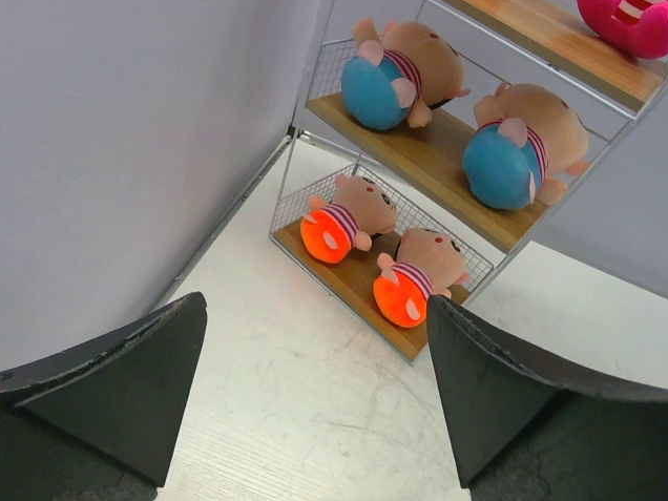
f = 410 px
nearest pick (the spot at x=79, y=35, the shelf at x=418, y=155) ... spot at x=79, y=35
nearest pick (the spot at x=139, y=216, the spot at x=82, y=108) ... spot at x=82, y=108
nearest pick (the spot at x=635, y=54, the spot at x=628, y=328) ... spot at x=635, y=54
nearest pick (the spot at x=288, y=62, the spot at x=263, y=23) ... spot at x=263, y=23
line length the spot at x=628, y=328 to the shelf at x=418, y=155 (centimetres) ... 59.4
